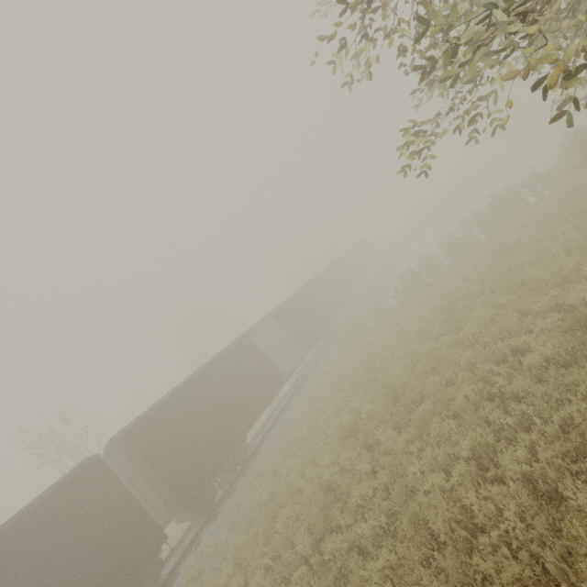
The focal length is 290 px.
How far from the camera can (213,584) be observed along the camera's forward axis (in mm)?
8023

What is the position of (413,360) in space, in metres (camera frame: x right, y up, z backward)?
(4.04, -2.28, -9.91)

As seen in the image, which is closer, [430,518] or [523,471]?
[523,471]

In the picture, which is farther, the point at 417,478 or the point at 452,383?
the point at 452,383

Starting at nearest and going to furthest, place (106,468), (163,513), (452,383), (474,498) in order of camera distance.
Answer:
(474,498), (452,383), (106,468), (163,513)

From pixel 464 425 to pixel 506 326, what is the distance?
3.06 meters

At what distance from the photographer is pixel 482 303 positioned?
957cm

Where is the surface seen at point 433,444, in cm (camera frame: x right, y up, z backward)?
(303, -326, -635)

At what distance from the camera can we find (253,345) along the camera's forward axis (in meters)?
17.1

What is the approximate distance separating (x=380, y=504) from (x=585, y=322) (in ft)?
18.4

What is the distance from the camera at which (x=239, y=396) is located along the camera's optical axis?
14.6m

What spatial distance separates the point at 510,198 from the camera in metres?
15.5

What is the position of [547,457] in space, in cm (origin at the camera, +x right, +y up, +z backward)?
(365, -235, -422)

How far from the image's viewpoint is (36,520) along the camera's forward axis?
829cm

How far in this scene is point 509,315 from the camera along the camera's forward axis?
24.8 feet

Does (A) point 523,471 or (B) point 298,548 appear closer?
(A) point 523,471

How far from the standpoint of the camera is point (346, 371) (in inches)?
575

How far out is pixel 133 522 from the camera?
9.48 metres

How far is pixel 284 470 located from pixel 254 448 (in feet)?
13.9

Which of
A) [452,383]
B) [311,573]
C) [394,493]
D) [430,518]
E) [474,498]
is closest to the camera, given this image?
[474,498]

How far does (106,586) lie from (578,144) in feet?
77.6

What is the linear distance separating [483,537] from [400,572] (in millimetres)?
1363
